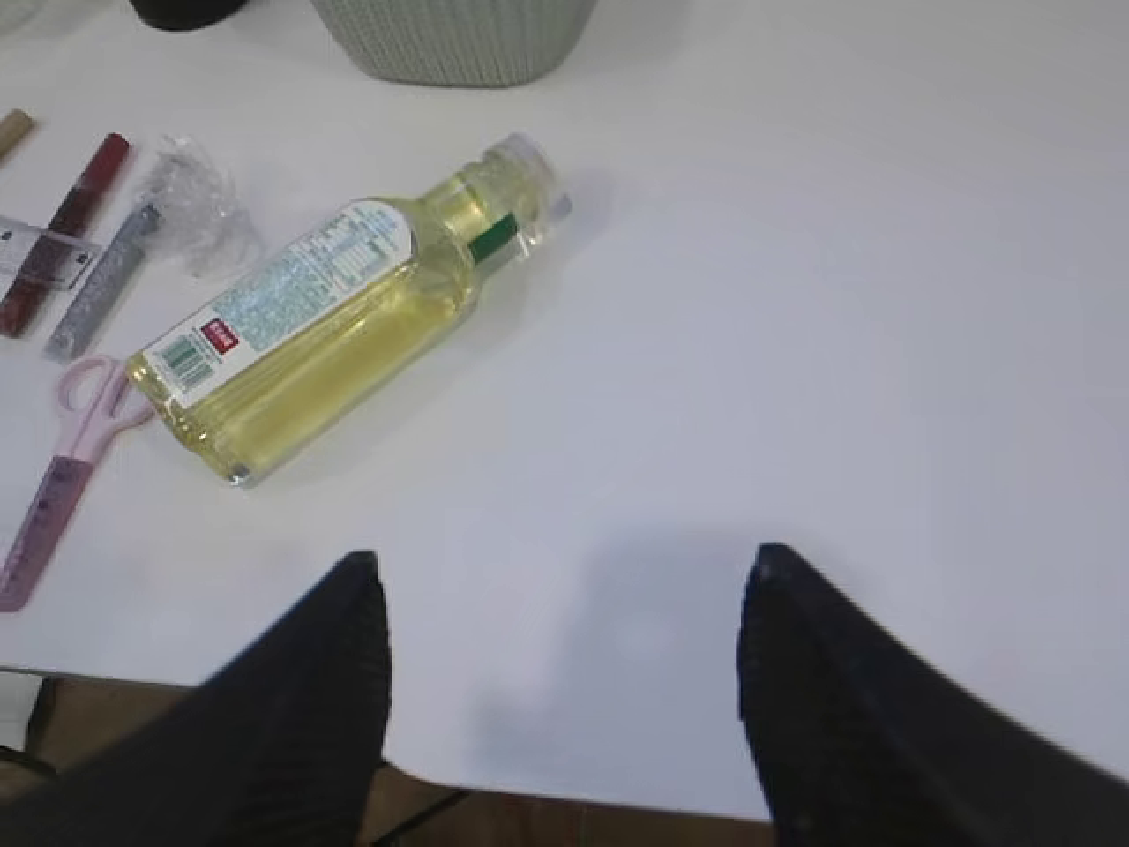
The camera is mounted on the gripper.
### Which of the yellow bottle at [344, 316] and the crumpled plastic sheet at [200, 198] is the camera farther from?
The crumpled plastic sheet.

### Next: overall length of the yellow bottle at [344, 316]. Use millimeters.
Roughly 199 mm.

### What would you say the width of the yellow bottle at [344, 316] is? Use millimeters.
Roughly 71 mm.

